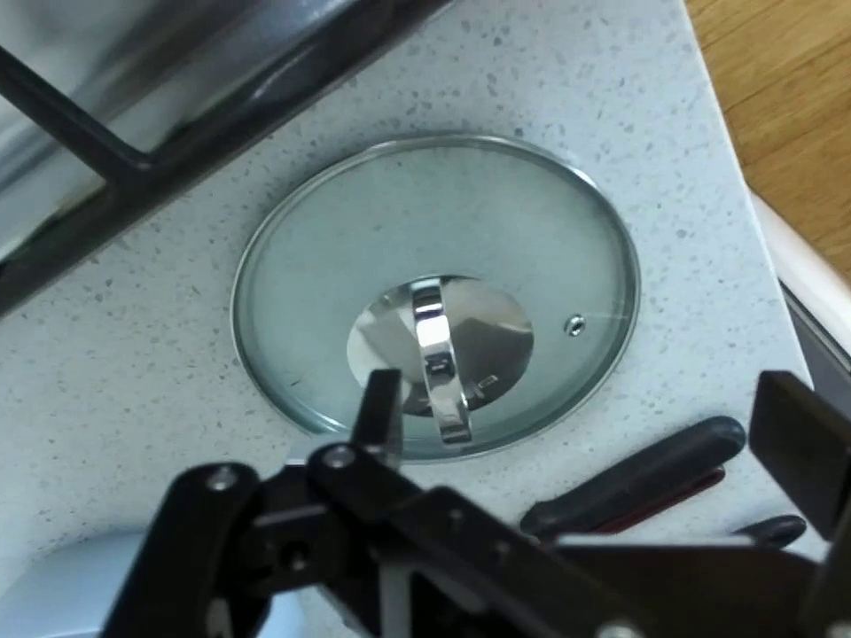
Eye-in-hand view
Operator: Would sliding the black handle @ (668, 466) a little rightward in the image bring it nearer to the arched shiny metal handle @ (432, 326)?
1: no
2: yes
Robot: 1
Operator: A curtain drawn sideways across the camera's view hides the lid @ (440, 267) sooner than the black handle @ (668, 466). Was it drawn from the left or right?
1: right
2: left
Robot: 2
